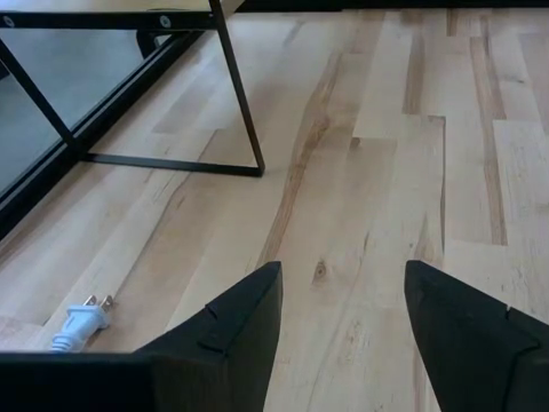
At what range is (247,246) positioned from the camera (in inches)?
11.31

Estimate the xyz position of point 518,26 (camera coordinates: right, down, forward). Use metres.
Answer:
(0.320, -0.235, 0.454)

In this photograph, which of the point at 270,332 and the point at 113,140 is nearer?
the point at 270,332

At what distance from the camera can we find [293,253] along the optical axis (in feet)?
0.904

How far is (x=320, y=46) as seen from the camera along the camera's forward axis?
1.631ft

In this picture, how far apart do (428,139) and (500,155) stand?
0.210 feet

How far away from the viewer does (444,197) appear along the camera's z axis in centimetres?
28.6

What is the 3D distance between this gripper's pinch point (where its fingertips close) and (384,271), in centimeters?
15.6

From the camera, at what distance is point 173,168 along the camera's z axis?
0.367m

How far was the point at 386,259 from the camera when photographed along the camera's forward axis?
257 mm

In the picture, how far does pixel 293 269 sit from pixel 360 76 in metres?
0.272

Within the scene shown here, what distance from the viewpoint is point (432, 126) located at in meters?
0.348

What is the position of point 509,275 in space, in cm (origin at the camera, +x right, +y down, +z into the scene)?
(15.7, 4.6, 23.2)

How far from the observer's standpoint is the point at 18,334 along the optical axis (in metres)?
0.269

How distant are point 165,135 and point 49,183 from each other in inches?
4.58

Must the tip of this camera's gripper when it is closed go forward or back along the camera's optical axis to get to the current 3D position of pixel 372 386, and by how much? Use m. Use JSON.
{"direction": "forward", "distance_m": 0.095}

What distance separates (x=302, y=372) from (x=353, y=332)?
39 millimetres

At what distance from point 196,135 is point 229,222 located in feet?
0.441

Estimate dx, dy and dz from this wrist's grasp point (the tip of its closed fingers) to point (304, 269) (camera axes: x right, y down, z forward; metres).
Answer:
(0.001, 0.025, 0.157)

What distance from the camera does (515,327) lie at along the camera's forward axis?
62mm

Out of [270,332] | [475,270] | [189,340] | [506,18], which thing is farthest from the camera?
[506,18]

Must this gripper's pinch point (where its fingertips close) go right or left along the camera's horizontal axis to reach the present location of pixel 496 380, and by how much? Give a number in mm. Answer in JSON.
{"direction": "right", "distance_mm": 17}

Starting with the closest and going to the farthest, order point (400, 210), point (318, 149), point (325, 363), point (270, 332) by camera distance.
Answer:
point (270, 332), point (325, 363), point (400, 210), point (318, 149)

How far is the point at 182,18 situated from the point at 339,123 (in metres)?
0.185

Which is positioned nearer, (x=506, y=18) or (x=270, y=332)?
(x=270, y=332)

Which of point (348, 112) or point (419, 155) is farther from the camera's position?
point (348, 112)

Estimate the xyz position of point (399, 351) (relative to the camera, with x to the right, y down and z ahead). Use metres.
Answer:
(0.074, 0.087, 0.213)
